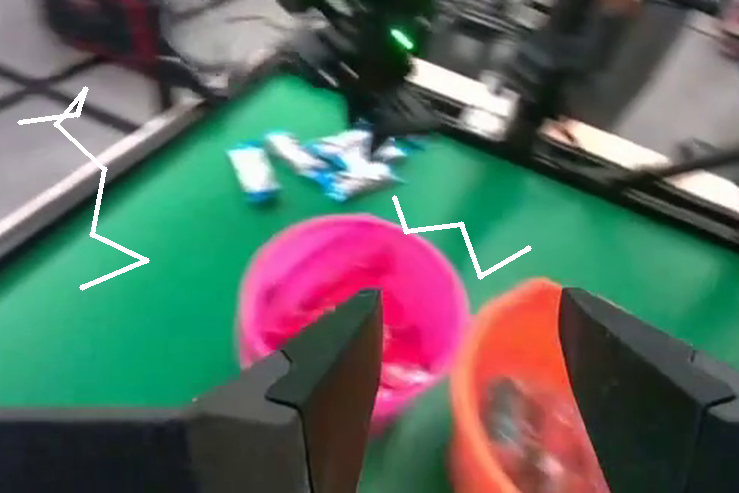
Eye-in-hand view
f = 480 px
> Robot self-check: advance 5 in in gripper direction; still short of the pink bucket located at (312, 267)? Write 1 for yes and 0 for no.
1
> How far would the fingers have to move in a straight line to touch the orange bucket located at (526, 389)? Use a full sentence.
Right now, the orange bucket located at (526, 389) is 9.9 in from the gripper tips.
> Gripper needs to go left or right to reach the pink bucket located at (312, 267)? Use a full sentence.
To grasp the pink bucket located at (312, 267), the jaws have to slide left.
